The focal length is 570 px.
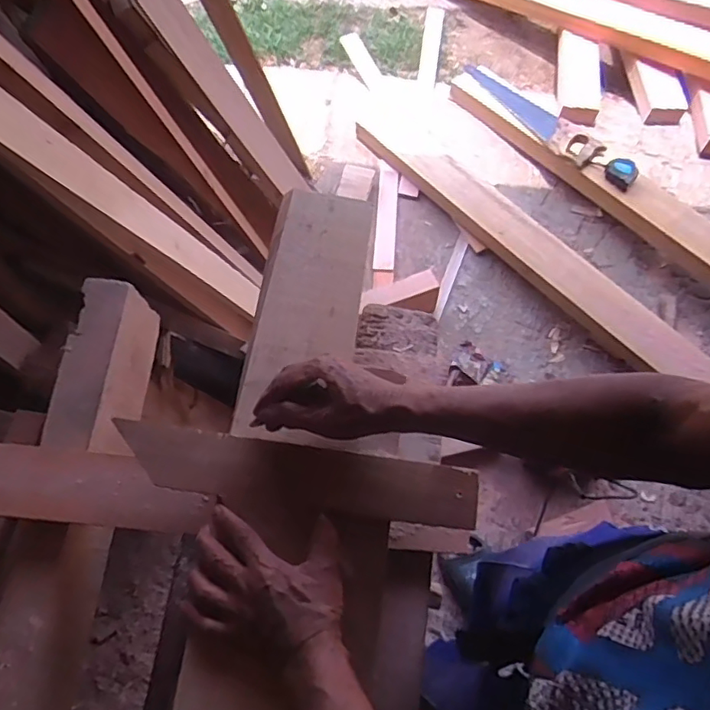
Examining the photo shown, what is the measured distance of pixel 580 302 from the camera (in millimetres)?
1434

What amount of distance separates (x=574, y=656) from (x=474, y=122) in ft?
5.416

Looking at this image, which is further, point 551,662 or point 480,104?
point 480,104

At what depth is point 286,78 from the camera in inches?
73.39

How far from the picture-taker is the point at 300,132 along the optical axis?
165.5 cm

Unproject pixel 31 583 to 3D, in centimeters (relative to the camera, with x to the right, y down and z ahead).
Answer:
(-35.0, 24.7, 61.6)

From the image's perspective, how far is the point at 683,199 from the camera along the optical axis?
1691mm

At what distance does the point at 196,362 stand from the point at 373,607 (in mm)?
653

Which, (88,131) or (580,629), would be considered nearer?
(580,629)

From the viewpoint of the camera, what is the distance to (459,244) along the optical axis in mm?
1590

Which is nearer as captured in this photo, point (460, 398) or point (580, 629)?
point (580, 629)

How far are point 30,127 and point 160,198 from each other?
0.767 feet

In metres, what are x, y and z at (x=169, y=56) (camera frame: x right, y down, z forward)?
(-0.313, -0.503, 0.960)

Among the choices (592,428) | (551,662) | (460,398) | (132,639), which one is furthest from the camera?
(132,639)

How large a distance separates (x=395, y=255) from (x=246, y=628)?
1.184 metres

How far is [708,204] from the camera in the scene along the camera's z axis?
167.4cm

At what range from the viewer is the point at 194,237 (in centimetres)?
92.8

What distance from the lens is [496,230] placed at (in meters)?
1.517

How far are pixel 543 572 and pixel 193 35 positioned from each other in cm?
97.4

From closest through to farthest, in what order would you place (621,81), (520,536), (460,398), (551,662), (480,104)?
1. (551,662)
2. (460,398)
3. (520,536)
4. (480,104)
5. (621,81)

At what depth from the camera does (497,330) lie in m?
1.516

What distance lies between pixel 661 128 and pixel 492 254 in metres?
0.712

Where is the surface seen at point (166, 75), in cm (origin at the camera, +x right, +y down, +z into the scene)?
(-32.8, -48.6, 99.0)
